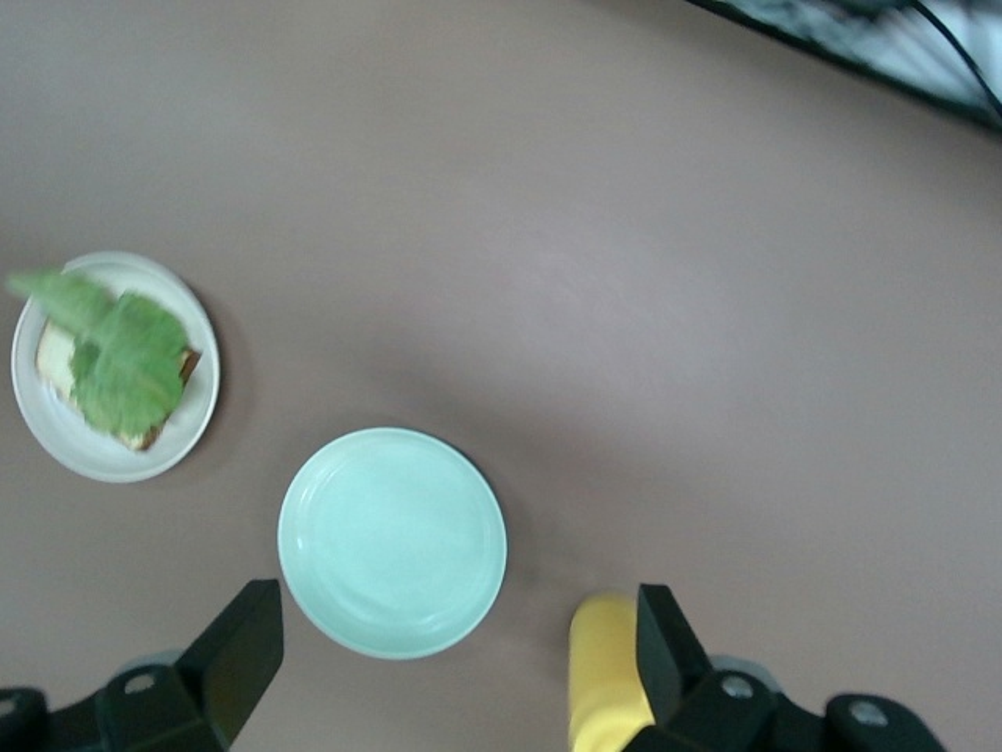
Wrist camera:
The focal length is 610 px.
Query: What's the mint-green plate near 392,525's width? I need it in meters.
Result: My estimate is 0.198m.
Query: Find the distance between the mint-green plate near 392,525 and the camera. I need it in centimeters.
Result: It's roughly 52.5cm from the lens.
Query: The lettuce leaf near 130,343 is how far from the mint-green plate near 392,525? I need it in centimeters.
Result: Estimated: 28.0cm.
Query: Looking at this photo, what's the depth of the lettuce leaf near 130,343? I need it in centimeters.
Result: The depth is 52.8cm.
